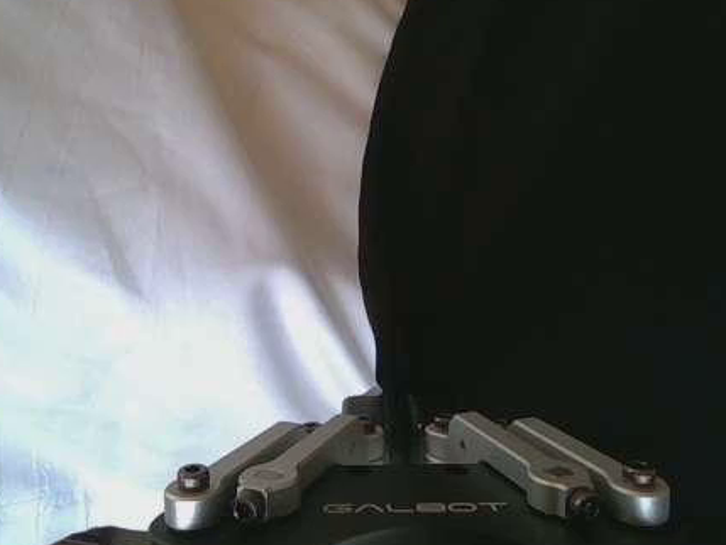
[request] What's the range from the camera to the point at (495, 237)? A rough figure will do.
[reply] ~10 in
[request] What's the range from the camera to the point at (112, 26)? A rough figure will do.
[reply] ~10 in
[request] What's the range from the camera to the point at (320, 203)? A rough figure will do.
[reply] ~10 in
